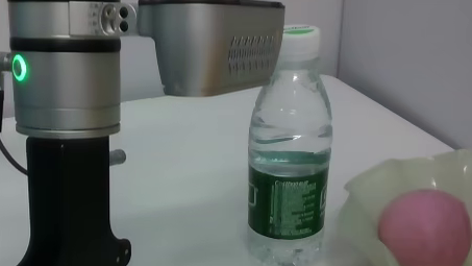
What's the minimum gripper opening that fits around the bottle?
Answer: 5.8 cm
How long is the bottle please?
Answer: 18.0 cm
